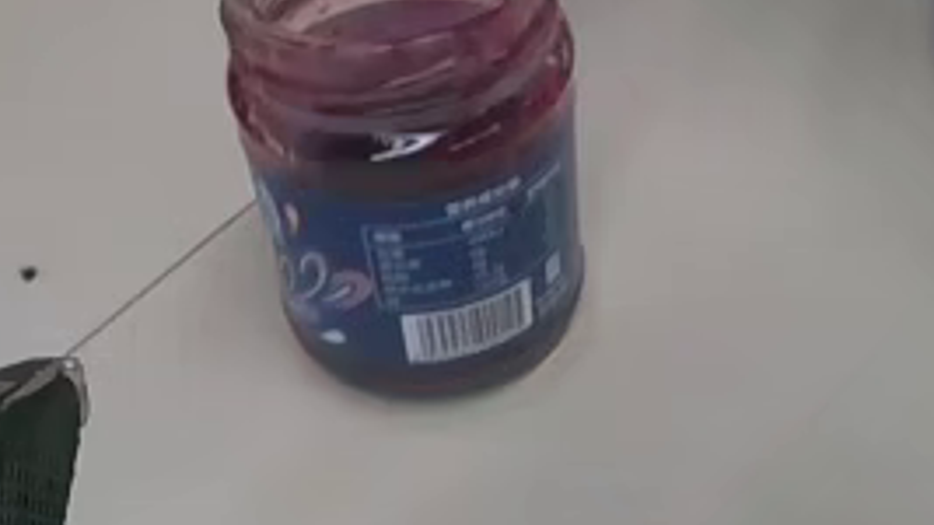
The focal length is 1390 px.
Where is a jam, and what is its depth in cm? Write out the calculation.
Pixel: (365, 166)
Endpoints: (252, 168), (573, 113)
Size in the image = √((573 − 252)² + (168 − 113)²) = 326 px
Physical size ≈ 5.2 cm
Distance from the camera = focal length × physical size / size in the image = 1390 × 5.2 / 326 = 22.2 cm
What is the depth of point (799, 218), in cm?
28.0
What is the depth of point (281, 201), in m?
0.23
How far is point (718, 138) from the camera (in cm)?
30.0
